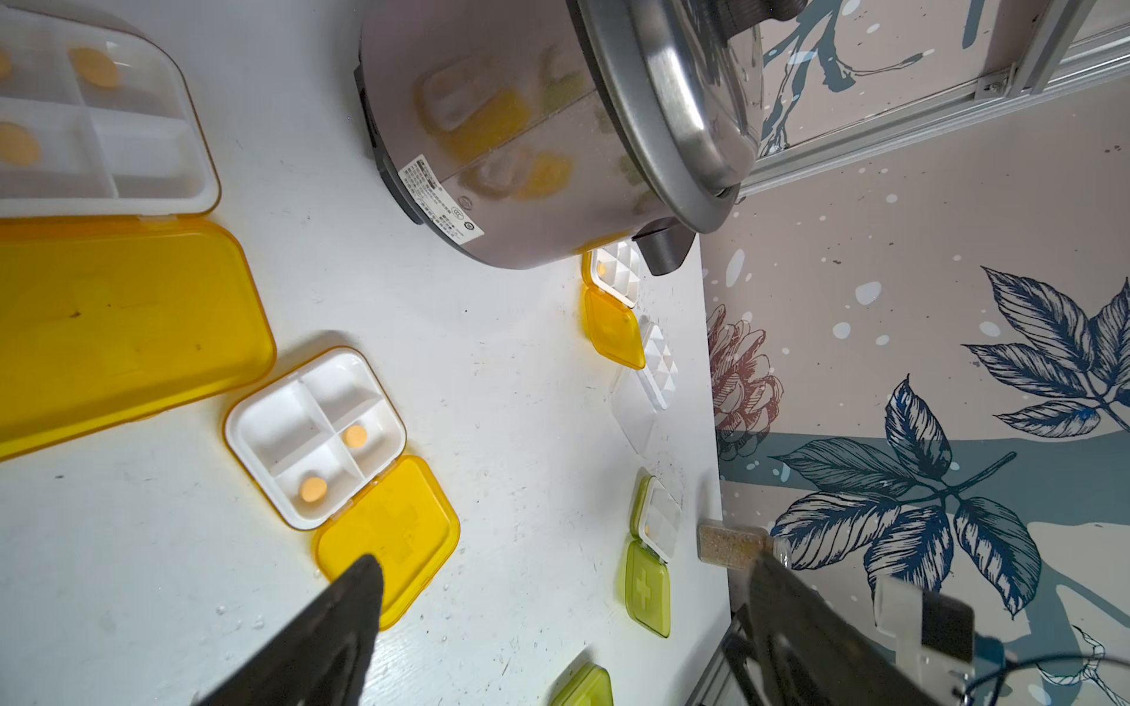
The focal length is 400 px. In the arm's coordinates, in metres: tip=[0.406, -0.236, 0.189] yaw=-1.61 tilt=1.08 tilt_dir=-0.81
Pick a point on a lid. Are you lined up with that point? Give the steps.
Lid: at (135, 327)
Spot straight below the gripper: (300, 504)
Gap right in the picture: about -0.065 m
Gap up in the picture: about 0.071 m
Picture right, in the arm's axes = (cos(yaw), sin(yaw)) = (cos(-1.61), sin(-1.61)) = (-0.039, -0.999)
Picture up, in the arm's axes = (-sin(yaw), cos(yaw)) = (0.999, -0.039)
Move = gap right * picture right + gap up * picture up = -0.065 * (-0.039, -0.999) + 0.071 * (0.999, -0.039) = (0.073, 0.062) m
New position = tip + move = (0.406, -0.236) + (0.073, 0.062) = (0.479, -0.174) m
Distance to move = sqrt(0.073^2 + 0.062^2) = 0.096 m
Lined up (within 0.02 m)? 0.096 >= 0.02, so no
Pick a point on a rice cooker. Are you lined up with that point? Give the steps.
Rice cooker: at (562, 121)
Spot straight below the gripper: (300, 504)
Gap right in the picture: about 0.028 m
Gap up in the picture: about 0.147 m
Picture right, in the arm's axes = (cos(yaw), sin(yaw)) = (cos(-1.61), sin(-1.61)) = (-0.039, -0.999)
Picture up, in the arm's axes = (-sin(yaw), cos(yaw)) = (0.999, -0.039)
Move = gap right * picture right + gap up * picture up = 0.028 * (-0.039, -0.999) + 0.147 * (0.999, -0.039) = (0.146, -0.034) m
New position = tip + move = (0.406, -0.236) + (0.146, -0.034) = (0.552, -0.270) m
Distance to move = sqrt(0.146^2 + (-0.034)^2) = 0.150 m
Lined up (within 0.02 m)? 0.150 >= 0.02, so no
